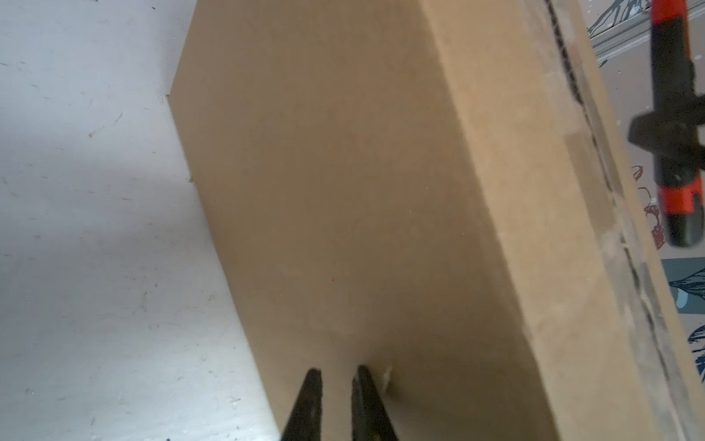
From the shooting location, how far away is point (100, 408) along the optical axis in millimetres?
136

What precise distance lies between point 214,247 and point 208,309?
34 mm

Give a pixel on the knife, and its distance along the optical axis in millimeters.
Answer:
(671, 60), 179 millimeters

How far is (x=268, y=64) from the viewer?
96mm

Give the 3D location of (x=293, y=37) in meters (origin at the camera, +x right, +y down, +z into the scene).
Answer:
(-0.017, -0.048, 0.082)

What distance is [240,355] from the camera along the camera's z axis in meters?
0.177

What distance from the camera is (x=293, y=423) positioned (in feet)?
0.233

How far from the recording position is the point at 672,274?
0.547 metres

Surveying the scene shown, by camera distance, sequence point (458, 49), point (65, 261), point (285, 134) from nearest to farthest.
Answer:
1. point (458, 49)
2. point (285, 134)
3. point (65, 261)

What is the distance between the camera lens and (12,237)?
0.124 metres

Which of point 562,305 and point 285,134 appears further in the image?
point 285,134

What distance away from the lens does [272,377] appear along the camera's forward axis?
0.169 meters

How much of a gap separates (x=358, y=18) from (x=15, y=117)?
173 millimetres

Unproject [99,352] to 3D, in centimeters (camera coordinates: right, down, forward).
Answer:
(-12.1, 5.9, 13.8)

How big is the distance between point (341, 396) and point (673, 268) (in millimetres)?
700

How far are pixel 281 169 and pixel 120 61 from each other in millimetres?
135

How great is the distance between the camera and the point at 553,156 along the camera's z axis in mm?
76

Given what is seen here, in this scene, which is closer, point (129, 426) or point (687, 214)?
point (129, 426)
